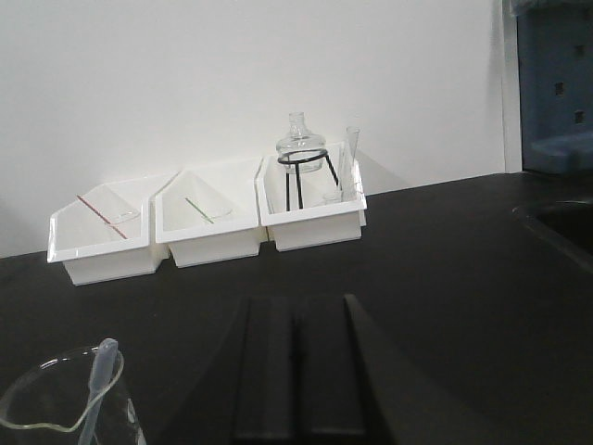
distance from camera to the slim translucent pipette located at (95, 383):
0.282 meters.
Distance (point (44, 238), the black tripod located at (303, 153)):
0.554 meters.
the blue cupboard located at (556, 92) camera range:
0.789 meters.
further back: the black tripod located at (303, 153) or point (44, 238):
Point (44, 238).
